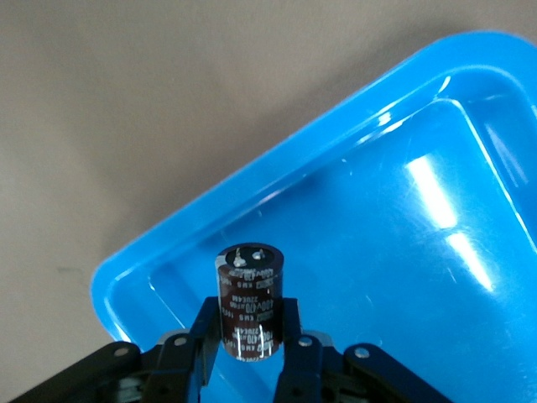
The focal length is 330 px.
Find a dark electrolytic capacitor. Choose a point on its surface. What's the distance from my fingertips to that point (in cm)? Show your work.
Where the fingertips would meet: at (250, 328), depth ≈ 16.4 cm
Dark electrolytic capacitor: at (248, 268), depth ≈ 13.6 cm
Ahead = object depth - fingertip depth = 13.6 - 16.4 = -2.8 cm
Right of the fingertips ≈ 0.1 cm
Down from the fingertips ≈ -3.6 cm
Total distance = sqrt(ahead^2 + right^2 + down^2) = sqrt((-2.8)^2 + 0.1^2 + (-3.6)^2) = 4.6 cm
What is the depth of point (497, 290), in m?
0.181
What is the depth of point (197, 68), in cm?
17.4
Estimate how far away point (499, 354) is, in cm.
19.4
